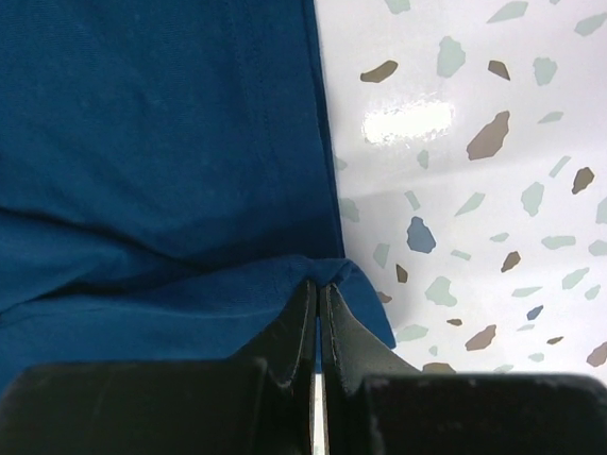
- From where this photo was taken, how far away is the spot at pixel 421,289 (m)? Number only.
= 0.212
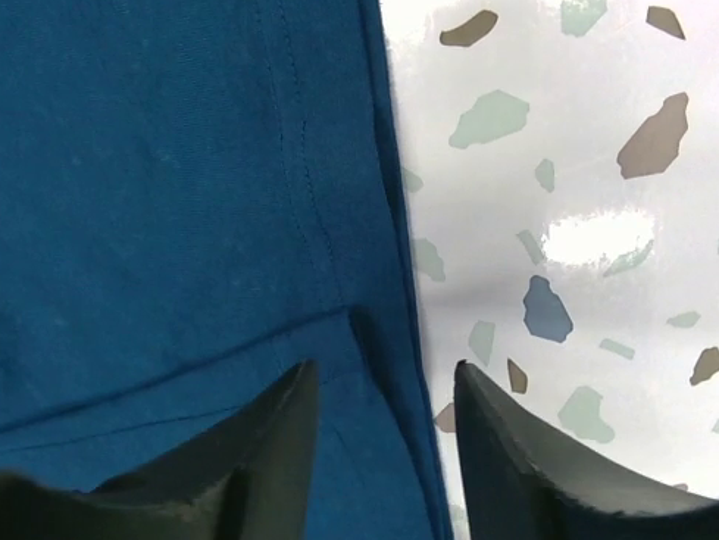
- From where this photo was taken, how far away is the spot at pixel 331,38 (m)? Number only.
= 0.147
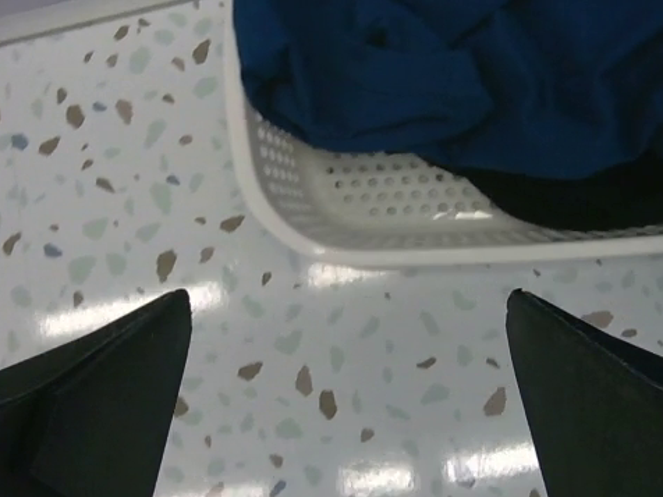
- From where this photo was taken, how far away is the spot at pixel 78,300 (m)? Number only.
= 0.418
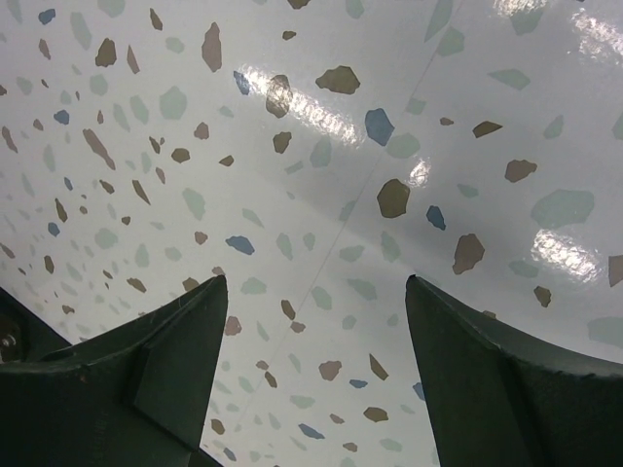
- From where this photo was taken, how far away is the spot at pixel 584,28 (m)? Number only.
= 0.122
